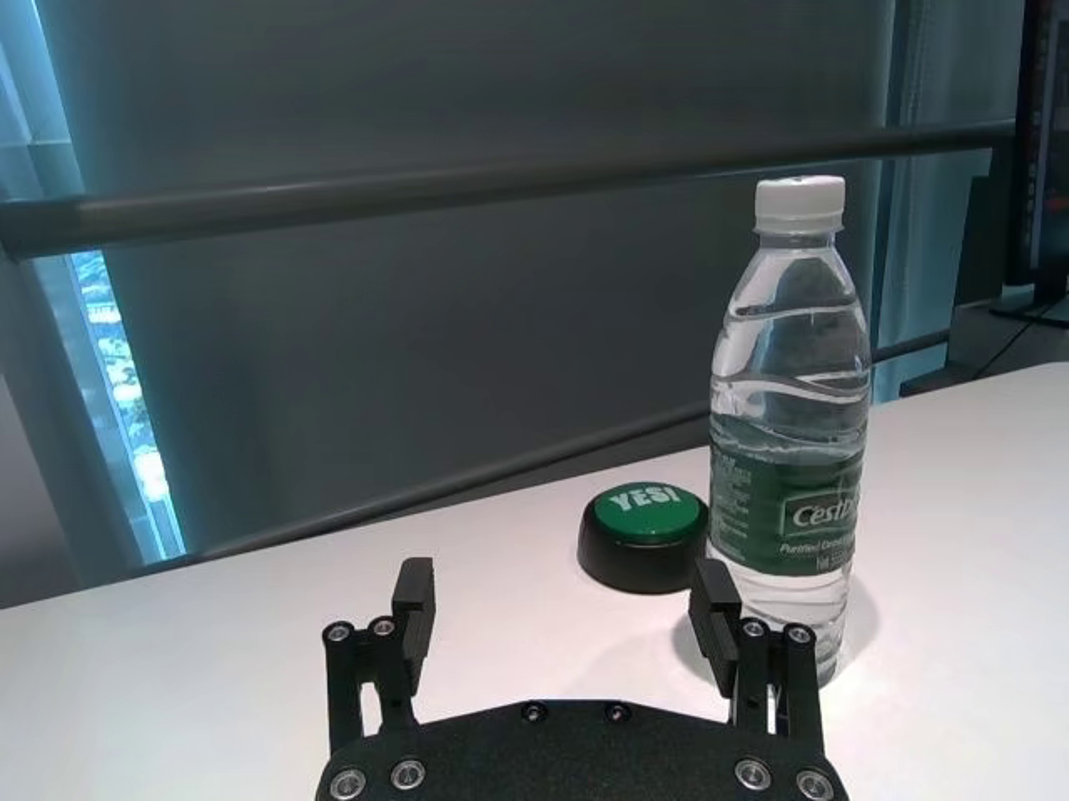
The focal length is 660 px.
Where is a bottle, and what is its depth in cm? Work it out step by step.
Pixel: (792, 362)
Endpoints: (710, 426), (863, 431)
Span in pixels = sqrt((863 - 710)^2 + (431 - 426)^2) = 153 px
Actual span ≈ 6.0 cm
Distance from the camera = focal length * actual span / span in pixels = 660 * 6.0 / 153 = 25.9 cm
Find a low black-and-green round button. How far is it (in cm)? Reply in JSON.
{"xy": [643, 529], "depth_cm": 37.7}
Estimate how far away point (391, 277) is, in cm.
87.1
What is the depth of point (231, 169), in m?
0.749
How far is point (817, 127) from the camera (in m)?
1.144
